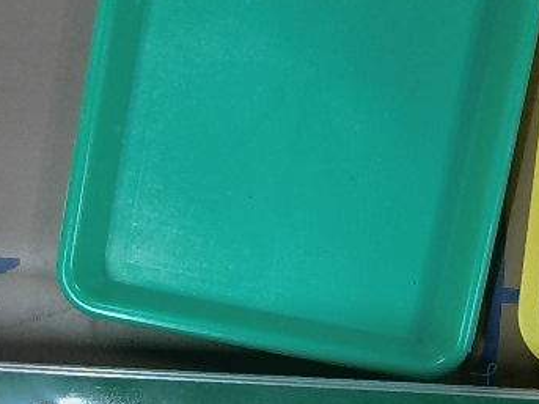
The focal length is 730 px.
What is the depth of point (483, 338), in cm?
45.5
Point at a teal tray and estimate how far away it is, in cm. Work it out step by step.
Pixel: (305, 98)
Edge pixels: (87, 89), (510, 158)
Size in pixels = sqrt((510 - 87)**2 + (158 - 89)**2) = 429 px
Actual size ~ 25.0 cm
Distance = focal length * actual size / size in pixels = 730 * 25.0 / 429 = 42.5 cm
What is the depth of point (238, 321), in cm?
44.5
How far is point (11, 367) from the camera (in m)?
0.400
